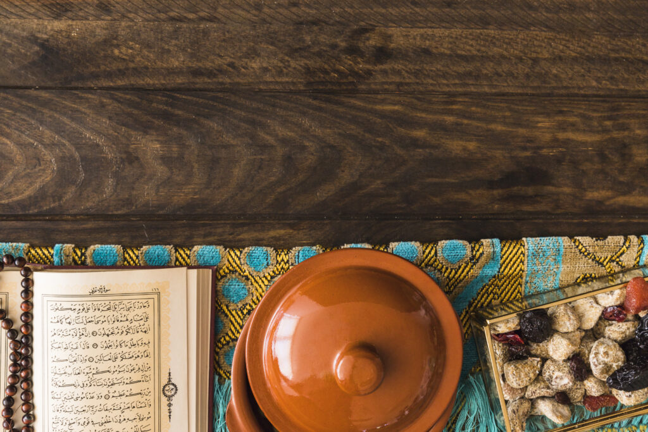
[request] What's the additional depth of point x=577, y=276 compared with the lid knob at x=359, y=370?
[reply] 16.4 centimeters
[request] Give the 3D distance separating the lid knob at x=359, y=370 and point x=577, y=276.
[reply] 29.4 centimeters
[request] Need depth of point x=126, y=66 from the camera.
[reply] 60.5 centimeters
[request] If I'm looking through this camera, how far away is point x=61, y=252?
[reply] 60.0 centimeters
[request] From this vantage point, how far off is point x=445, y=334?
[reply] 52.8 centimeters
